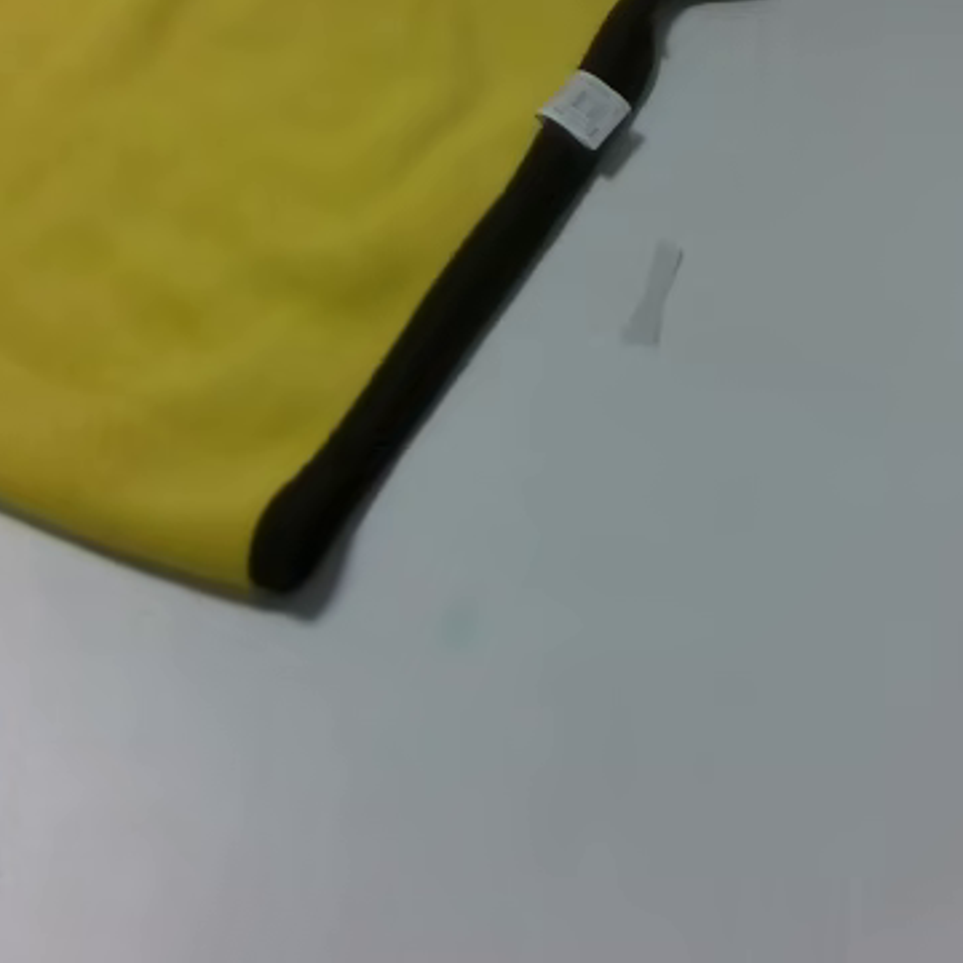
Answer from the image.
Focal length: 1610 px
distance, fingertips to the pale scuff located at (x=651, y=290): 14.5 in
